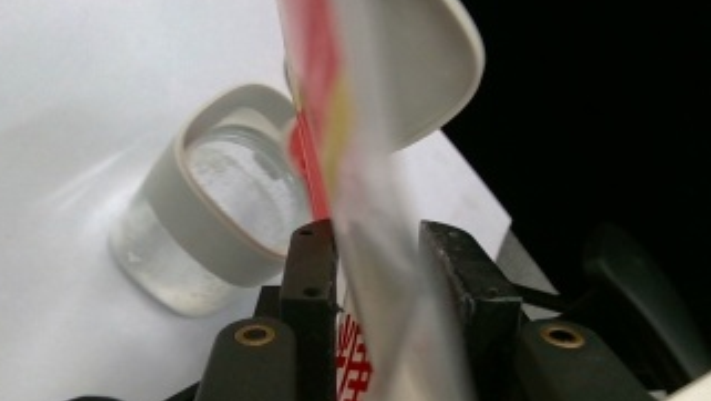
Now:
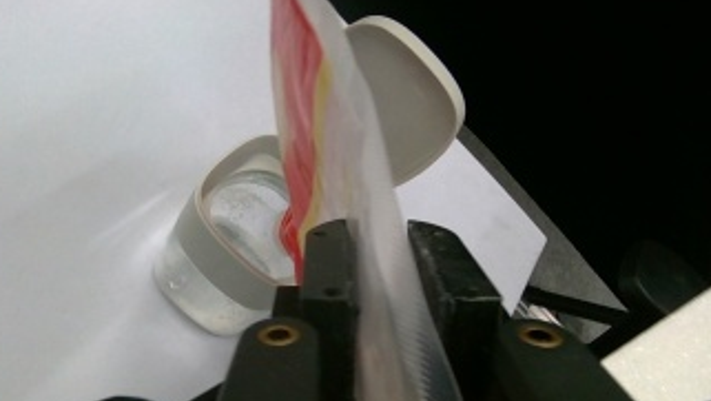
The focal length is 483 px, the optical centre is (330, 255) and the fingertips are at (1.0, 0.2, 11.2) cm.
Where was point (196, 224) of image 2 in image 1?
[175, 183]
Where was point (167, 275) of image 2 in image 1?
[127, 246]
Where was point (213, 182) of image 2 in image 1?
[195, 134]
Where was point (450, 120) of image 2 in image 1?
[468, 71]
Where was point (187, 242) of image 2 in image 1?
[160, 206]
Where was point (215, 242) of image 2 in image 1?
[200, 204]
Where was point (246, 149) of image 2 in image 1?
[227, 102]
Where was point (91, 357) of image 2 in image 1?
[35, 341]
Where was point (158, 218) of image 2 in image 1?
[114, 181]
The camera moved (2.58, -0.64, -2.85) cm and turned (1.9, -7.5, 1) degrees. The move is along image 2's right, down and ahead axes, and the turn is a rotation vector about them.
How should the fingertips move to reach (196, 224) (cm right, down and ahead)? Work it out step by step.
In image 1: (175, 183)
Lens distortion: small
Without the rotation = (175, 183) rotated by (-1.9, 7.5, -1) degrees = (242, 203)
Parallax in x = 242 - 196 = 46 px
Pixels from centre = 242 - 330 = -88 px
Depth = (focal length · move right - pixels from centre · move ahead) / parallax = (483 · 2.58 - (-88) · (-2.85)) / 46 = (1246.14 - 250.8) / 46 = 995.34 / 46 = 21.6 cm
Right of the camera = (x - centre x) · depth / focal length = (196 - 330) · 21.6 / 483 = -6.0 cm
Down from the camera = (y - centre y) · depth / focal length = (224 - 255) · 21.6 / 483 = -1.4 cm
From the fingertips = (right, down, depth) - fingertips = (-6.0, -1.4, 21.6) - (1.0, 0.2, 11.2) = (-7.0, -1.6, 10.4) cm
If I closed now, would that point be between the fingertips? no
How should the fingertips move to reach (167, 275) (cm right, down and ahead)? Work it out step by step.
In image 1: (127, 246)
Lens distortion: small
Without the rotation = (127, 246) rotated by (-1.9, 7.5, -1) degrees = (198, 265)
Parallax in x = 198 - 167 = 31 px
Pixels from centre = 198 - 330 = -132 px
Depth = (focal length · move right - pixels from centre · move ahead) / parallax = (483 · 2.58 - (-132) · (-2.85)) / 31 = (1246.14 - 376.2) / 31 = 869.94 / 31 = 28.1 cm
Right of the camera = (x - centre x) · depth / focal length = (167 - 330) · 28.1 / 483 = -9.5 cm
Down from the camera = (y - centre y) · depth / focal length = (275 - 255) · 28.1 / 483 = 1.2 cm
From the fingertips = (right, down, depth) - fingertips = (-9.5, 1.2, 28.1) - (1.0, 0.2, 11.2) = (-10.5, 1.0, 16.9) cm
If I closed now, would that point be between the fingertips? no
